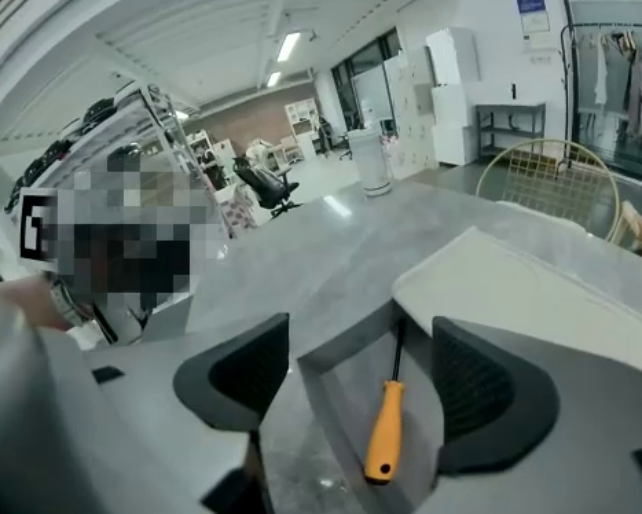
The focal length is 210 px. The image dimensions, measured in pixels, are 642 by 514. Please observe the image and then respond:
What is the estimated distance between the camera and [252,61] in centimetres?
293.0

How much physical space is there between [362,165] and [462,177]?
204.2 centimetres

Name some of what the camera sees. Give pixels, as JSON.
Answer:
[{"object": "screwdriver", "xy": [386, 429]}, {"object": "open grey box", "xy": [327, 417]}]

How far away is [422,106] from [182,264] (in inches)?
112.54

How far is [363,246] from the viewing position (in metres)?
0.392

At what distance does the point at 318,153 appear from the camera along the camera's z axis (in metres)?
5.319

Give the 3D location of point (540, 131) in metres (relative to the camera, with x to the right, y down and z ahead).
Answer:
(2.201, -1.192, 1.139)

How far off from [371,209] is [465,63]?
255.7cm

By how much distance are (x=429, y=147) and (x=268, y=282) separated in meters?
3.001

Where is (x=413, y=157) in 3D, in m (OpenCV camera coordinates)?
(1.455, -1.579, 2.853)

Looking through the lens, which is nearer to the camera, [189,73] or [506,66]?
[506,66]

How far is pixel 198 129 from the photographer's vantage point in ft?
15.318

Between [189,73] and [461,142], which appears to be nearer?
[461,142]

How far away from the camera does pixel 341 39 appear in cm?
291.6

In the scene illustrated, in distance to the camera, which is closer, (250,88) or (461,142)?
(461,142)

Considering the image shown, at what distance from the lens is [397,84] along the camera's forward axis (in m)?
2.211

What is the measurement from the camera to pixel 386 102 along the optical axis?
342.8 cm

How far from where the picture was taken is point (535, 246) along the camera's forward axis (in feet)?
0.736
